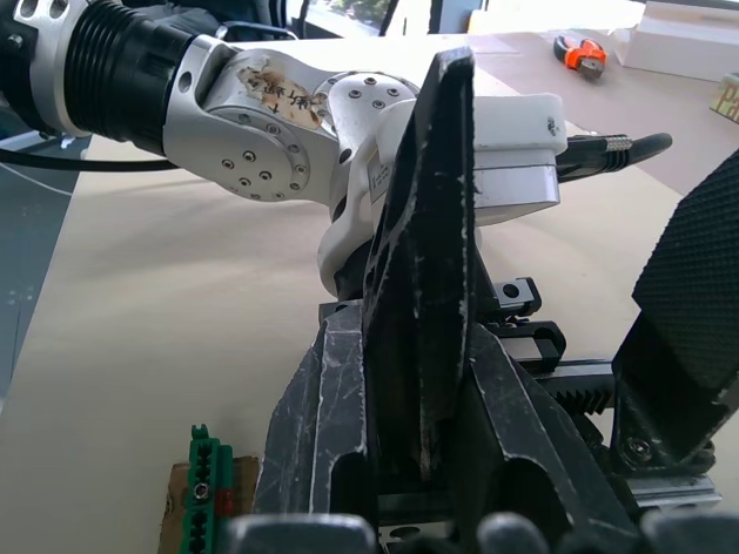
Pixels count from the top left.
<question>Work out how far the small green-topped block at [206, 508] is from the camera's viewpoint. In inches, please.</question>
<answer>5.2 in.</answer>
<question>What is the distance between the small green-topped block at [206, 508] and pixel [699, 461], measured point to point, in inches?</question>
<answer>4.9 in.</answer>
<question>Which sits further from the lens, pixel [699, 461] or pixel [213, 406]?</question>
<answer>Pixel [213, 406].</answer>
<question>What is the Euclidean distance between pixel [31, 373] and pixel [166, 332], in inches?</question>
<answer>2.0 in.</answer>
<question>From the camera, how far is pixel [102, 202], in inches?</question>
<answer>10.8 in.</answer>
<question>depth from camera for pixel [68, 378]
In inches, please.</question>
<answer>7.1 in.</answer>
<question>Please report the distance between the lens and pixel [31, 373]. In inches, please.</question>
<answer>7.1 in.</answer>
